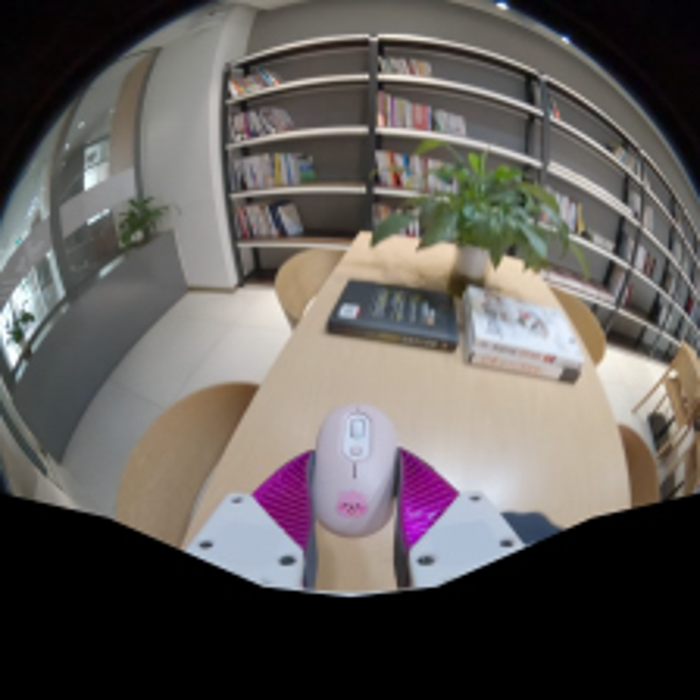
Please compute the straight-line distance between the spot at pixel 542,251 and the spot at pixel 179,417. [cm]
73.7 cm

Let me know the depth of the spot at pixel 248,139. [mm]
1461 mm

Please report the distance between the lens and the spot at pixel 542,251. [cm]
39.6 cm

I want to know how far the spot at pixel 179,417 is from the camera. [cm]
41.3 cm

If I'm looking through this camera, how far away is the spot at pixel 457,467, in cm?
32.2 cm

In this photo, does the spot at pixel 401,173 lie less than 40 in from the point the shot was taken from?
no

